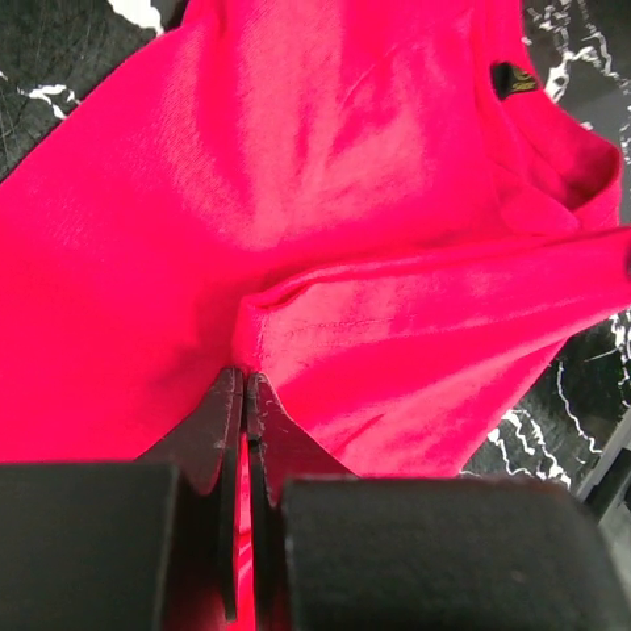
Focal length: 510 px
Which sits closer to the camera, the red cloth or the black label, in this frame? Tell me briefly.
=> It's the red cloth.
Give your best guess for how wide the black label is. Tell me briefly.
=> The black label: about 1.5 cm.
